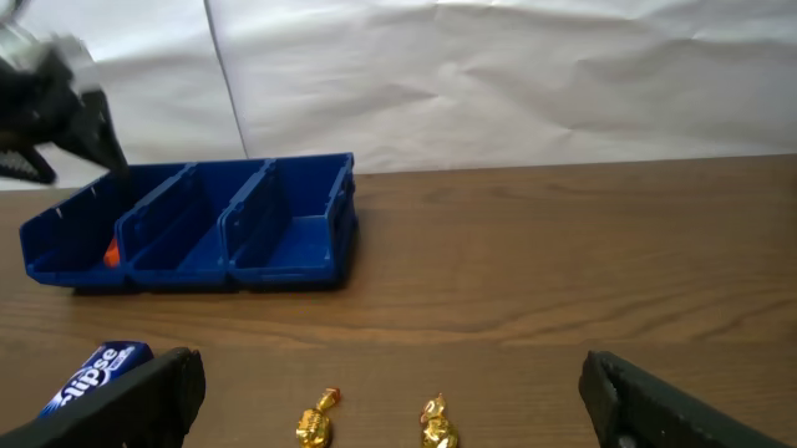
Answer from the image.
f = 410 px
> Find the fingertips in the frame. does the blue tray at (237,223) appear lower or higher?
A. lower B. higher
B
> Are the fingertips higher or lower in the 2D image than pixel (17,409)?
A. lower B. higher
B
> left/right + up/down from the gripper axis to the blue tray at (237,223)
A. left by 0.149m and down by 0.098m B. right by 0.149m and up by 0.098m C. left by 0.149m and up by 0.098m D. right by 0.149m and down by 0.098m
A
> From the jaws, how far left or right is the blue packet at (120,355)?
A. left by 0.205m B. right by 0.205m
A
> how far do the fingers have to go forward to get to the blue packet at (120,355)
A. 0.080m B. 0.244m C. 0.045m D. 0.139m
D
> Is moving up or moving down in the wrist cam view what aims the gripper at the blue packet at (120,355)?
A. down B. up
A
